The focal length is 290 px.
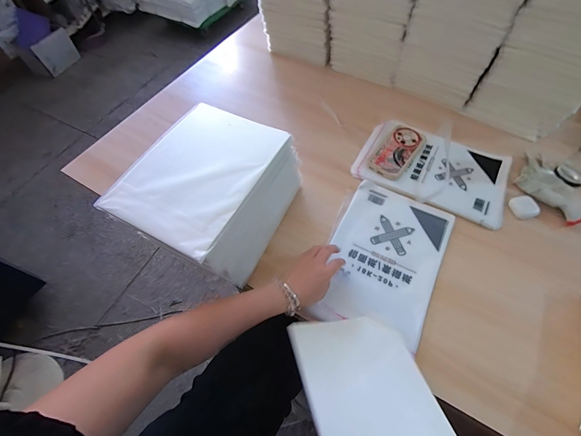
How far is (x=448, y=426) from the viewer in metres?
0.39

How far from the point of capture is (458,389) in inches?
17.30

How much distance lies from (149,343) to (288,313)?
20.3 cm

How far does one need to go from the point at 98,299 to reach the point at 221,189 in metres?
1.24

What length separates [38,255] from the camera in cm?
143.5

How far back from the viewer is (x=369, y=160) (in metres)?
0.68

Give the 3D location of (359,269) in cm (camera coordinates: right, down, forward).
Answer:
(13.2, 9.8, 55.6)

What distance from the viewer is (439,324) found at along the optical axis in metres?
0.50

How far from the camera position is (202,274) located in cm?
142.7

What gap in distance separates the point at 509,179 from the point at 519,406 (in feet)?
1.47

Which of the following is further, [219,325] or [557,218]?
[557,218]

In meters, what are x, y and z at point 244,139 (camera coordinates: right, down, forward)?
(-0.079, -0.134, 0.495)

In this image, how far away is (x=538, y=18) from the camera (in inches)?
20.94

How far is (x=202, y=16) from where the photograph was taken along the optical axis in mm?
2220

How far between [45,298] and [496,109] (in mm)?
1865

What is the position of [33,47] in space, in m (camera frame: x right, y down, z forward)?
(-1.747, -1.161, 1.967)

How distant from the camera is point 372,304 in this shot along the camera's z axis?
51.6 cm

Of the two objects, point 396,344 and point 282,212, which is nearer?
point 396,344

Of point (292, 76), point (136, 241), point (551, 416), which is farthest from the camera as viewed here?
point (136, 241)

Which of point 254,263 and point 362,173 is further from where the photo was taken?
point 362,173

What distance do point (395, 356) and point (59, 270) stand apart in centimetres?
159.6

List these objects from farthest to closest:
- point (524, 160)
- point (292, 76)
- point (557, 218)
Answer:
point (292, 76), point (524, 160), point (557, 218)

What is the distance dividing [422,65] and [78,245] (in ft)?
5.59
